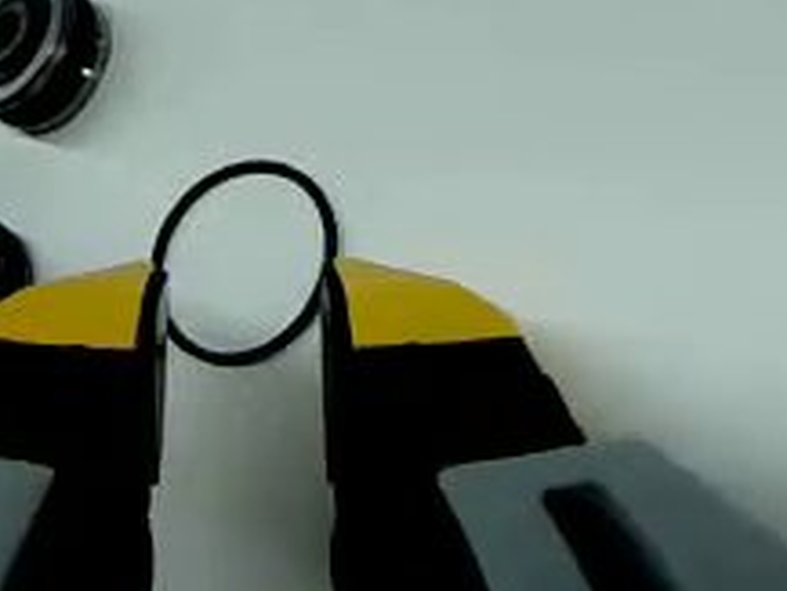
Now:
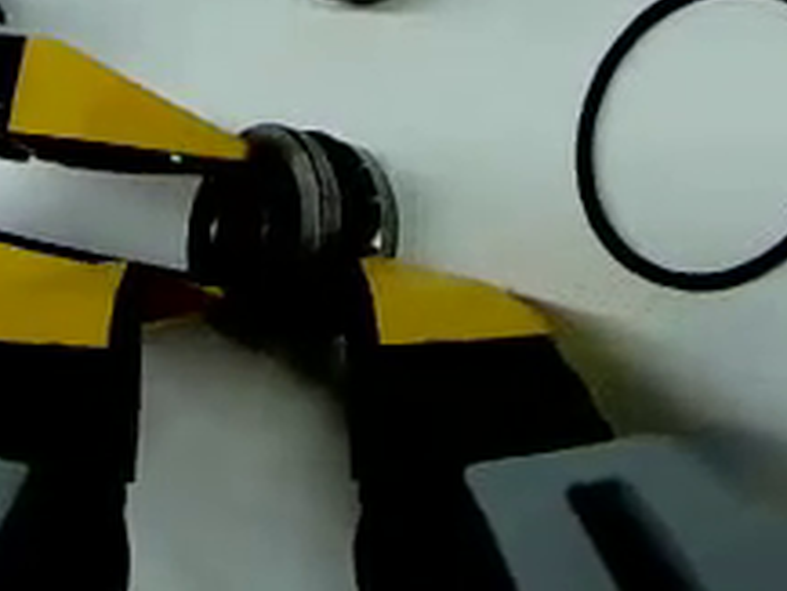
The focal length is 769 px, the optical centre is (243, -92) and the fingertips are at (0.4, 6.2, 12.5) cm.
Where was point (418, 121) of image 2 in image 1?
[51, 223]
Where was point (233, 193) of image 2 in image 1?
out of view
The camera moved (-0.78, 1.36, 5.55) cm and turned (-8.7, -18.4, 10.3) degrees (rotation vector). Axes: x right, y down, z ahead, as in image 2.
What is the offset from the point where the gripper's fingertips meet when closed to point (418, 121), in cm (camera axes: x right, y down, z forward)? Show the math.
Same point in image 1: (51, 223)
Lens distortion: too large to triangulate
Estimated depth ≈ 13.4 cm
Right of the camera ≈ 3.2 cm
Down from the camera ≈ 3.9 cm
From the fingertips = (right, down, depth) - fingertips = (3.2, 3.9, 13.4) - (0.4, 6.2, 12.5) = (2.8, -2.3, 0.9) cm
Would the fingertips close on that exact spot? no
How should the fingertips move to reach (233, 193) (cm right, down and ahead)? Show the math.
Same point in image 1: out of view, so can't triangulate
Estimated depth ≈ 13.6 cm
Right of the camera ≈ -0.2 cm
Down from the camera ≈ 5.3 cm
From the fingertips = (right, down, depth) - fingertips = (-0.2, 5.3, 13.6) - (0.4, 6.2, 12.5) = (-0.6, -0.9, 1.1) cm
Would the fingertips close on that exact spot? maybe
